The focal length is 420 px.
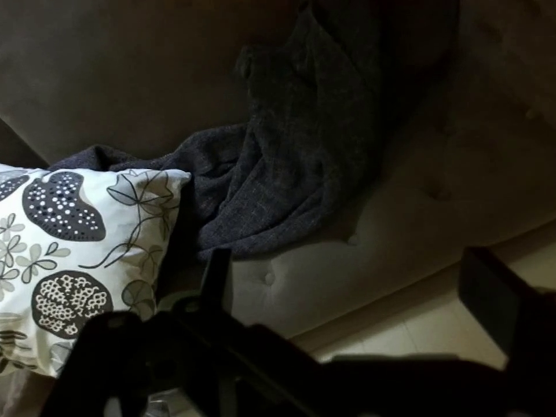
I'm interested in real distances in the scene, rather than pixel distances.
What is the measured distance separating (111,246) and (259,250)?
0.767 feet

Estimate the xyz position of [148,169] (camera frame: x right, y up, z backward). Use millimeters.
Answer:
(-221, 66, -722)

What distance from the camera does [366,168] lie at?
0.709 m

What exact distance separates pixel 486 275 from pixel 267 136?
2.035ft

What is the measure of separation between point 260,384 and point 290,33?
687 millimetres

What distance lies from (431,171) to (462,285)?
0.577 metres

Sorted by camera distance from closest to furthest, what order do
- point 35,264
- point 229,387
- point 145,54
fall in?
point 229,387, point 35,264, point 145,54

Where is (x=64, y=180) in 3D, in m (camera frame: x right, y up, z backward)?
(-0.341, 0.044, -0.672)

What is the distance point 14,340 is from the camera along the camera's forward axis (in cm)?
60.7

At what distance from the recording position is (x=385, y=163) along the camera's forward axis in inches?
29.07

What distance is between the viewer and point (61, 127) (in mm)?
754

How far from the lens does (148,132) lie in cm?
76.8

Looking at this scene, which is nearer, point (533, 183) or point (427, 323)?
point (533, 183)

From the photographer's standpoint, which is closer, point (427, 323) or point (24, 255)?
point (24, 255)

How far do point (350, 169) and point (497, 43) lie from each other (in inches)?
11.55

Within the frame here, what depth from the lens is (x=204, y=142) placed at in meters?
0.758

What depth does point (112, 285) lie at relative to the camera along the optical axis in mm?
605

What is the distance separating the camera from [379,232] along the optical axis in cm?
68.9

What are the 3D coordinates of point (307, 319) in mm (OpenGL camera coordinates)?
(49, -183, -698)

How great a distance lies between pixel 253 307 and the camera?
701mm

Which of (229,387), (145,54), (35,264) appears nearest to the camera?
(229,387)

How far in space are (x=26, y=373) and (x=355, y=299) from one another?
84.6 cm

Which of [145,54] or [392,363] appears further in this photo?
[145,54]
